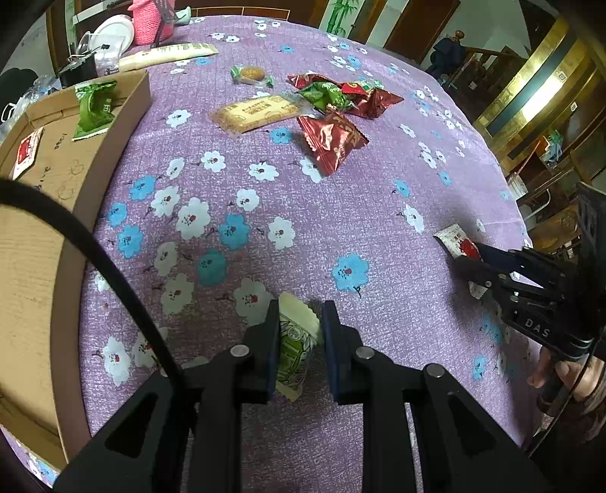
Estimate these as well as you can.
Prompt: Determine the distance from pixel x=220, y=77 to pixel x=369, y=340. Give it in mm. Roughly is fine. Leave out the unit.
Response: 291

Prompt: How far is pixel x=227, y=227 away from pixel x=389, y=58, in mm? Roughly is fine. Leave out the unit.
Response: 567

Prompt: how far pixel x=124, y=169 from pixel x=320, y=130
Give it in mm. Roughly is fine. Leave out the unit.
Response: 155

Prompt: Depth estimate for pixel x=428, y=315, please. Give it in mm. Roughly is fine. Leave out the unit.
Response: 150

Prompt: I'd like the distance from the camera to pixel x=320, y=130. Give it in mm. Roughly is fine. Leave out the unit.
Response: 161

